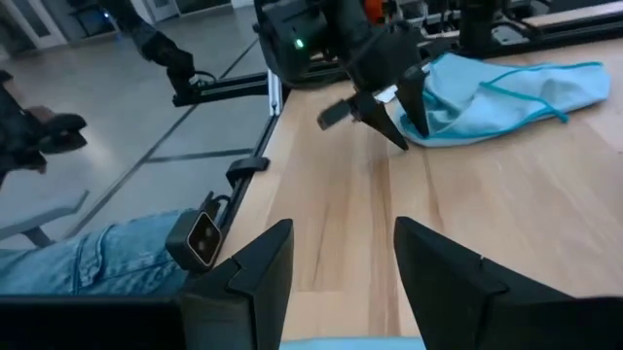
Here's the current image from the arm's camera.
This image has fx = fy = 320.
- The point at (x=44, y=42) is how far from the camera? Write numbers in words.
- Five hundred seven centimetres
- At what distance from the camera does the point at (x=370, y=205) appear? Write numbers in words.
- Thirty-four centimetres
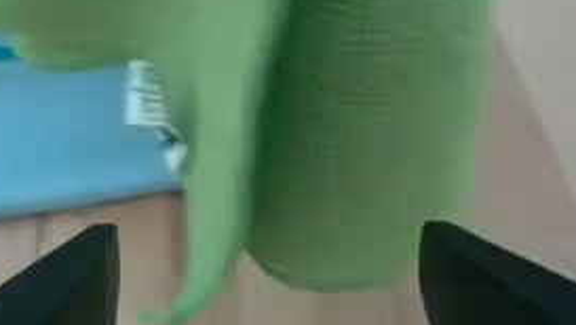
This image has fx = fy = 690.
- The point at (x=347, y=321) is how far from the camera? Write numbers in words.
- Twenty-two centimetres
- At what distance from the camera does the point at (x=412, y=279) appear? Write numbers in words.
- Twenty-three centimetres
